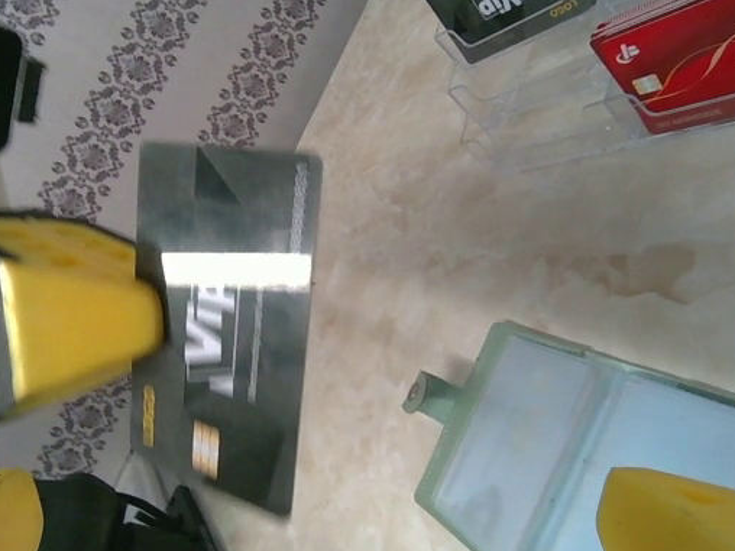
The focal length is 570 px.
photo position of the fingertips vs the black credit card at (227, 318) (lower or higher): Lower
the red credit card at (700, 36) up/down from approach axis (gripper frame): Up: 63 millimetres
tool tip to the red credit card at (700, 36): 242 millimetres
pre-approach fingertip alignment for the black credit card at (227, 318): Left: 21 millimetres and up: 6 millimetres
